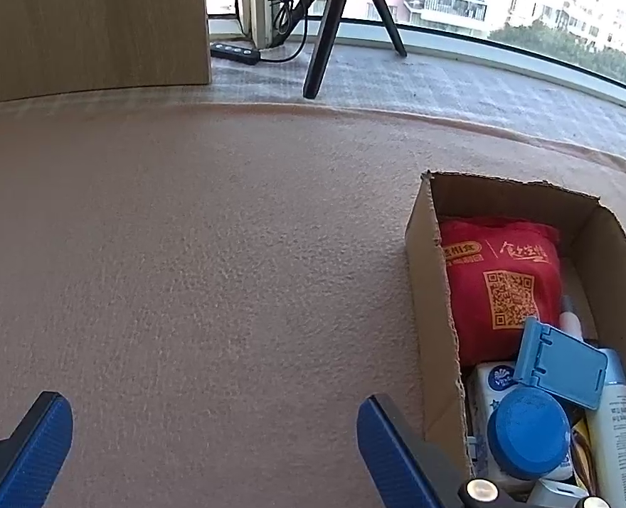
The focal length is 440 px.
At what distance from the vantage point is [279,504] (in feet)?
0.67

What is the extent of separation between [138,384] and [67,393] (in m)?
0.05

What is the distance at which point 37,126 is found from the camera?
40.0 cm

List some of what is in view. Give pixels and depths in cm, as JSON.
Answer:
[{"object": "open brown cardboard box", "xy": [427, 285], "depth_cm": 25.6}, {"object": "red packet", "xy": [499, 272], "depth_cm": 24.4}, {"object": "flat blue plastic phone stand", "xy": [560, 362], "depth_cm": 22.2}]

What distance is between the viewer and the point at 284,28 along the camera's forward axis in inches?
19.61

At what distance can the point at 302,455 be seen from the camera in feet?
0.73

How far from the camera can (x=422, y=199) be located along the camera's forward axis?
276 mm

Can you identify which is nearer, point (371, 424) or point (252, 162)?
point (371, 424)

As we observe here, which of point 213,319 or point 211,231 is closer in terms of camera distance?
point 213,319

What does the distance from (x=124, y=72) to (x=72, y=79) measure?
2.69 inches

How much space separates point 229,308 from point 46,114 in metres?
0.34

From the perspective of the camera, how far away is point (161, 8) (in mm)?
396

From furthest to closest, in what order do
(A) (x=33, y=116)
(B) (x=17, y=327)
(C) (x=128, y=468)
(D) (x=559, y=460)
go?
(A) (x=33, y=116), (B) (x=17, y=327), (C) (x=128, y=468), (D) (x=559, y=460)

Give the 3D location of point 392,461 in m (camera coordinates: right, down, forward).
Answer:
(0.020, 0.046, 0.091)

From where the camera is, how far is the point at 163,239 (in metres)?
0.31

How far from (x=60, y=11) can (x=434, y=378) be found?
50.6 centimetres

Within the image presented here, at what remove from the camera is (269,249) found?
31.2 centimetres

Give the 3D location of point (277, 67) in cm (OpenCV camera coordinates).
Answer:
(-3.4, -22.4, 49.5)
